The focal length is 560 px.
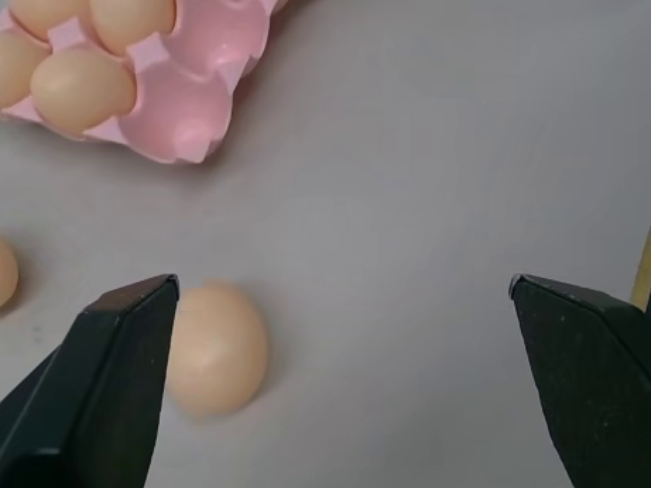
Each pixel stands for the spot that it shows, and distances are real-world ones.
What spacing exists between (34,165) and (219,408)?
0.160 m

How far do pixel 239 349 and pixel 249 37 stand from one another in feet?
0.512

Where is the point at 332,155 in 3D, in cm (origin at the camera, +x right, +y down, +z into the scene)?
(0.3, -3.9, 25.1)

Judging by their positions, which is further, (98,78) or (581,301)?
(98,78)

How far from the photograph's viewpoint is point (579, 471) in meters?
0.083

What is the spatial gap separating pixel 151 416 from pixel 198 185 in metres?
0.180

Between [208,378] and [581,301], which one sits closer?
[581,301]

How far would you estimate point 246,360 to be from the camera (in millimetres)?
186

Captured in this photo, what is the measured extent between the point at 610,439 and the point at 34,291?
0.226 metres

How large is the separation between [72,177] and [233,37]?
0.334 feet

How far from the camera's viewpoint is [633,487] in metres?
0.069

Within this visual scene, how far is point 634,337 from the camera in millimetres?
74

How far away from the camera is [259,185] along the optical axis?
248mm

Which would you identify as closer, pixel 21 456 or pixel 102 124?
pixel 21 456

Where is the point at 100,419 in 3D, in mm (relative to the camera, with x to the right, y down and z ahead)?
(-26, 21, 63)

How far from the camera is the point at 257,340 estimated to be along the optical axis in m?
0.191

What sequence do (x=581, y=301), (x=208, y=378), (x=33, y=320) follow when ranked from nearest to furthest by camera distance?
(x=581, y=301) → (x=208, y=378) → (x=33, y=320)

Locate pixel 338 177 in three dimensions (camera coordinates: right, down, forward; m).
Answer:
(0.005, -0.029, 0.245)

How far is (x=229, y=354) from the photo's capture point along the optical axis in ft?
0.603

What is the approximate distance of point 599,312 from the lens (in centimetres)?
8.0

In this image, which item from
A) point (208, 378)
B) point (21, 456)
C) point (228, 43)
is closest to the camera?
point (21, 456)

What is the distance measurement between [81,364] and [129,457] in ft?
0.050

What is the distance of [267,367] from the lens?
207 mm
